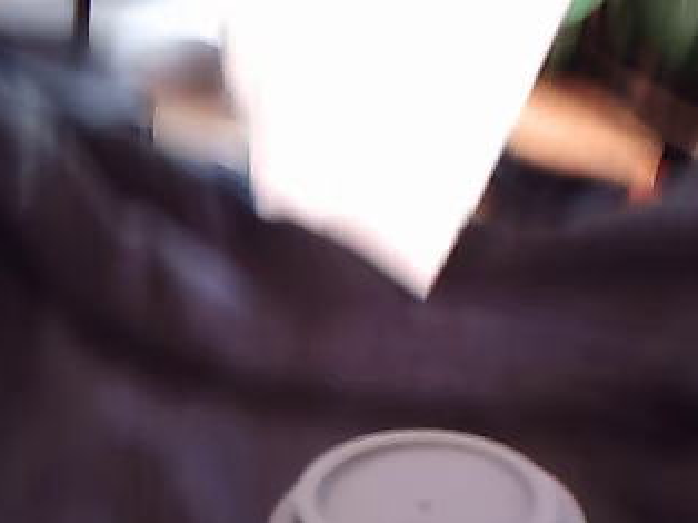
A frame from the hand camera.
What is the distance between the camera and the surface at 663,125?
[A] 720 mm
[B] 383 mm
A
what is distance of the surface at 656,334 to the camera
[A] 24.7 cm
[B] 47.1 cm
B
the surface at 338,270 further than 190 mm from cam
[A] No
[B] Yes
B
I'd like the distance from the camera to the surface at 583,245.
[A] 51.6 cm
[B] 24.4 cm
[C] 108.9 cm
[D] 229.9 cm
A
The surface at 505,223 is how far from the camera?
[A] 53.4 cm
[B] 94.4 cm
A
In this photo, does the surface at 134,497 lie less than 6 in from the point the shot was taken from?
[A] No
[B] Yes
A
